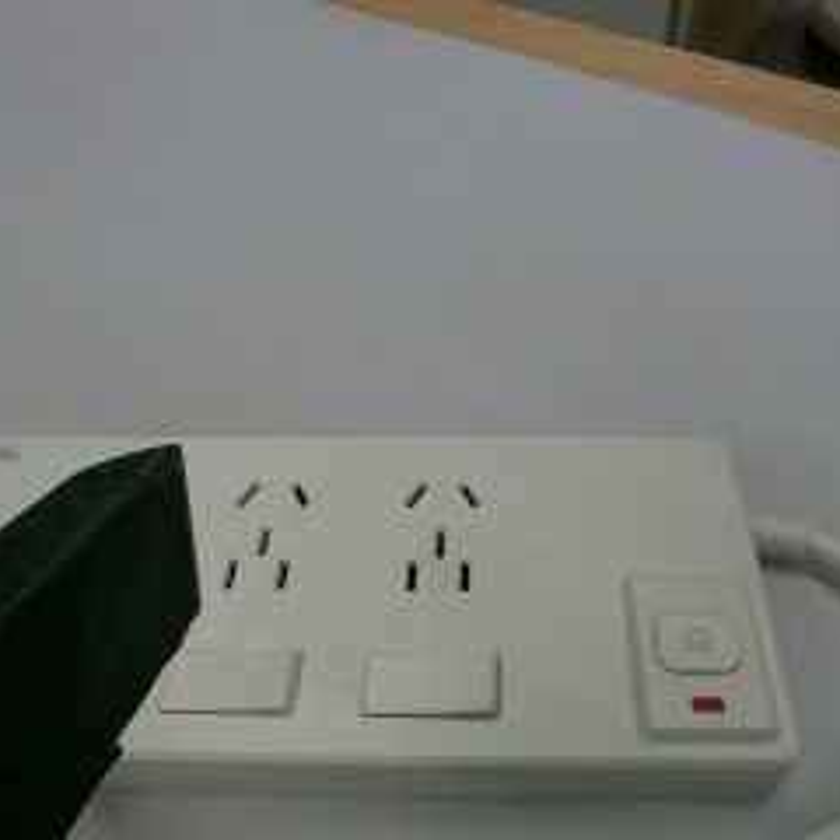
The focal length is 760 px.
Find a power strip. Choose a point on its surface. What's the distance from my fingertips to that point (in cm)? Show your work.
Where the fingertips would meet: at (542, 463), depth ≈ 11.2 cm
Power strip: at (481, 631), depth ≈ 17.1 cm
Ahead = object depth − fingertip depth = 17.1 − 11.2 = 5.9 cm
Right of the fingertips ≈ -0.9 cm
Down from the fingertips ≈ 4.1 cm
Distance = √(ahead² + right² + down²) = √(5.9² + (-0.9)² + 4.1²) = 7.2 cm
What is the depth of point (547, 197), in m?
0.320
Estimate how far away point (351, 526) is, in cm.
18.9
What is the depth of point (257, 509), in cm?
19.3
